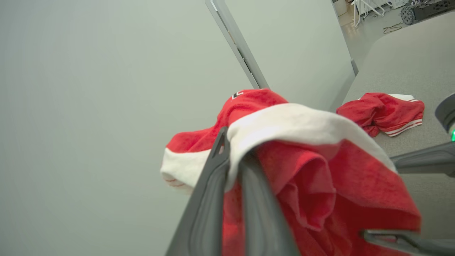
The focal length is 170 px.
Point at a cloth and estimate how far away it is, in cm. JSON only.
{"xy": [389, 113], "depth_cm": 42.3}
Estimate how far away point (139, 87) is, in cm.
47.9
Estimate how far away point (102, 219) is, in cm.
41.6
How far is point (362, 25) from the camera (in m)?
3.05
